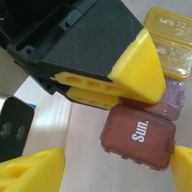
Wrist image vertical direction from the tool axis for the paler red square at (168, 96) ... up
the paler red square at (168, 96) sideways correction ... right: 0.03 meters
